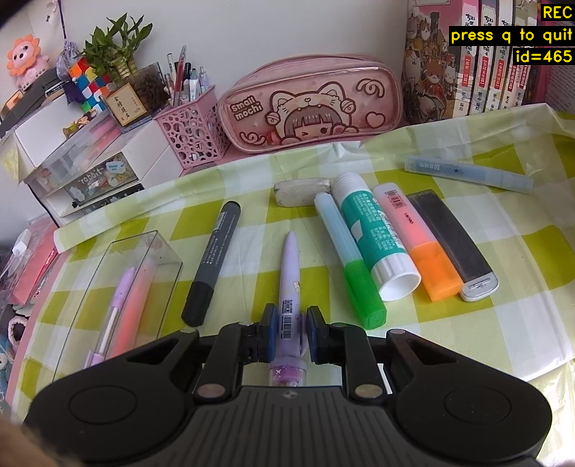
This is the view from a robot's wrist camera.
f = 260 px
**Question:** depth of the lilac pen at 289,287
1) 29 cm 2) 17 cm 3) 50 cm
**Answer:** 2

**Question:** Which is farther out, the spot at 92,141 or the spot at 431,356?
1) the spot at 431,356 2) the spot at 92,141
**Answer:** 2

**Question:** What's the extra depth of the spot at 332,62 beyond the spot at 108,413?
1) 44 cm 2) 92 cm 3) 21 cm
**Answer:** 3

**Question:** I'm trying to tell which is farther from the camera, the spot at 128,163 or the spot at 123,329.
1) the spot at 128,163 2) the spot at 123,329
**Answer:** 1

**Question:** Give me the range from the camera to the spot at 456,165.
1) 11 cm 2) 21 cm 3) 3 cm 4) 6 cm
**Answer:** 2

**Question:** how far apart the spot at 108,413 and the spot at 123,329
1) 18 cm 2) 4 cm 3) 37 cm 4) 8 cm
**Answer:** 1

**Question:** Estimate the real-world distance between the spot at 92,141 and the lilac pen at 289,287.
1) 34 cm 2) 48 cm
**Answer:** 1

